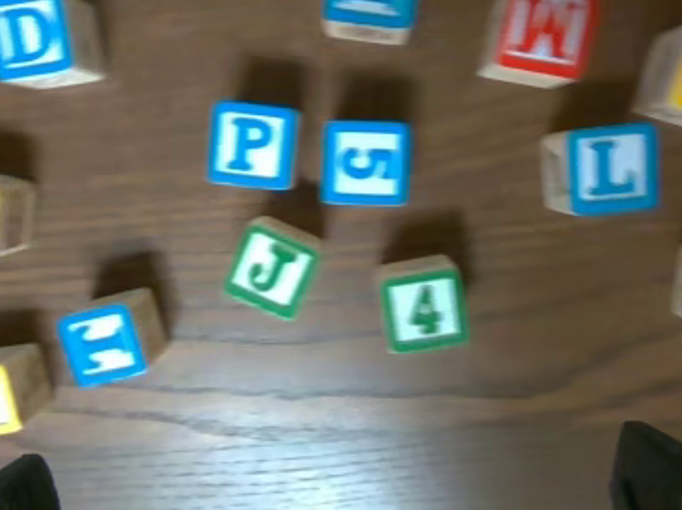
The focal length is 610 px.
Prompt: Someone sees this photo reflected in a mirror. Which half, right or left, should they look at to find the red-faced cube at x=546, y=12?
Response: left

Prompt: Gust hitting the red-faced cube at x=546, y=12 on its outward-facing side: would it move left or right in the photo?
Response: left

